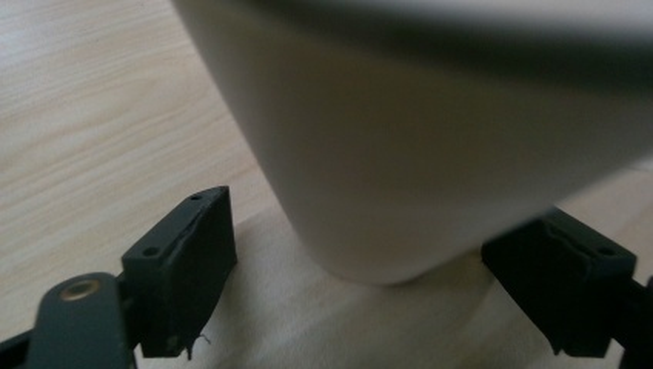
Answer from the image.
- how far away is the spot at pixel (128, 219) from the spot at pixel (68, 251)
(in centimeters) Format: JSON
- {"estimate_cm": 1.9}
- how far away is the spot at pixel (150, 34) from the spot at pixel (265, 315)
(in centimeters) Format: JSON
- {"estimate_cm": 14.8}
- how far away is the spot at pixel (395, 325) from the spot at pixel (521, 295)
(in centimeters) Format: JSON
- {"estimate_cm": 3.3}
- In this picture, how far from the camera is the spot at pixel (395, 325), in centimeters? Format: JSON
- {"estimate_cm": 9.3}
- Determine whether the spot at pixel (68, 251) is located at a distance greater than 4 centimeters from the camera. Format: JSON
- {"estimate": true}
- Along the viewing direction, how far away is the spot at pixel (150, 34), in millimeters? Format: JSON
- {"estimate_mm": 163}
